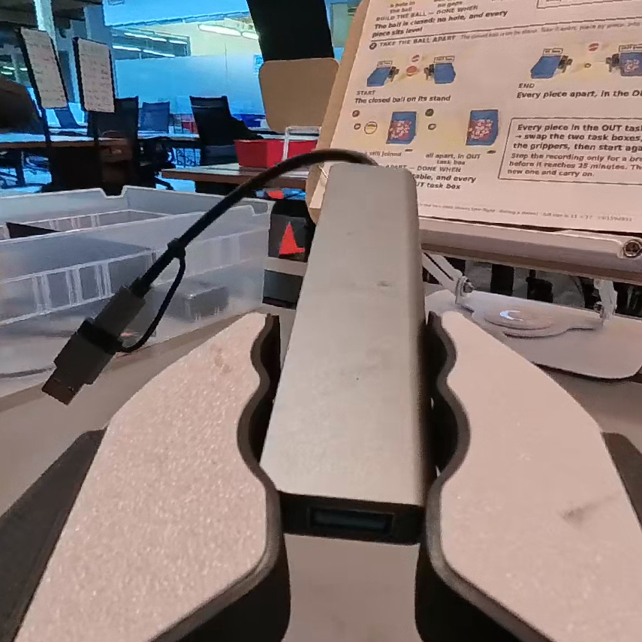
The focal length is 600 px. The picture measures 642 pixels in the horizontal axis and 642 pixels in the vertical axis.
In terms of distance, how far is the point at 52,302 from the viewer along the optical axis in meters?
0.41

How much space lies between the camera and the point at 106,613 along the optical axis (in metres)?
0.07

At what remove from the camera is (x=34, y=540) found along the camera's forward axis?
0.248 ft

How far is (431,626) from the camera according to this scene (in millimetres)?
74

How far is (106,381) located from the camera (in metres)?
0.43

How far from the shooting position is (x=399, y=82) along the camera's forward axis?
0.49m

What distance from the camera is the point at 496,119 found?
0.44 metres

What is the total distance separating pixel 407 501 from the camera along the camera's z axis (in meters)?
0.09
